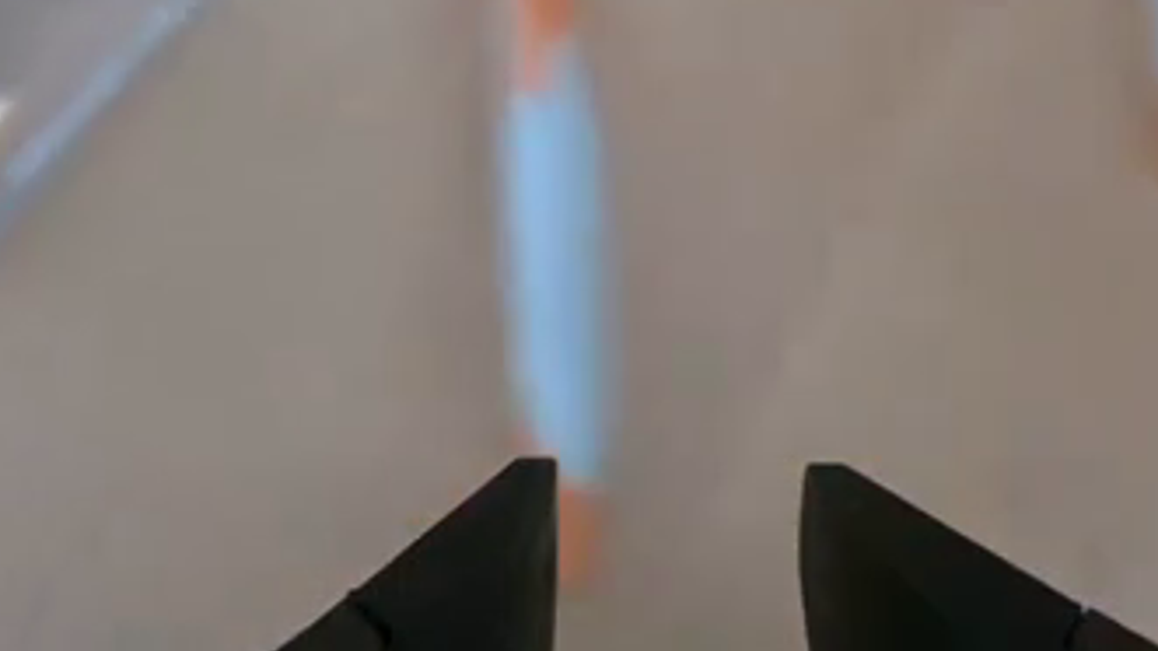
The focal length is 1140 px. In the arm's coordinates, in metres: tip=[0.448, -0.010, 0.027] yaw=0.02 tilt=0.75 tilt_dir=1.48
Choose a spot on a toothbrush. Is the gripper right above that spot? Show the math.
Toothbrush: at (547, 131)
Where the gripper would land: (630, 566)
Offset right in the picture ≈ -0.011 m
Offset up in the picture ≈ 0.057 m
Picture right, in the arm's axes = (cos(yaw), sin(yaw)) = (cos(0.02), sin(0.02)) = (1.000, 0.020)
Picture up, in the arm's axes = (-sin(yaw), cos(yaw)) = (-0.020, 1.000)
Move = offset right × picture right + offset up × picture up = -0.011 × (1.000, 0.020) + 0.057 × (-0.020, 1.000) = (-0.012, 0.057) m
Target = tip + move = (0.448, -0.010) + (-0.012, 0.057) = (0.436, 0.047) m
Distance to move = √((-0.012)² + 0.057²) = 0.058 m
Lined up (within 0.02 m)? 0.058 ≥ 0.02, so no
